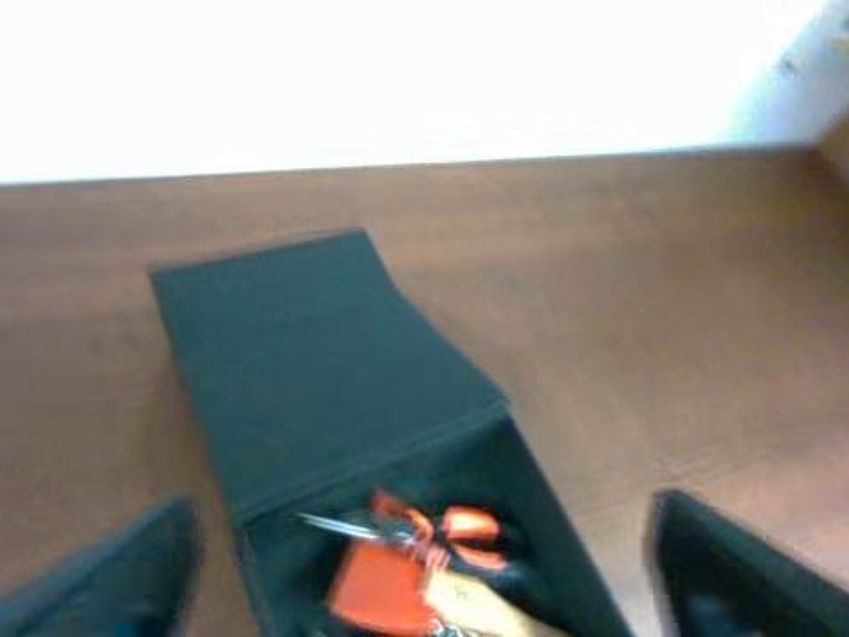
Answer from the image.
### I need to point straight at the hand tools at (398, 558). How much left/right, how much up/down (cm)?
left by 1.9, down by 24.3

### Depth to the container at (310, 354), please. In cm, please.
45.8

### How far must you still advance to be level with the hand tools at (398, 558) (cm)?
20.6

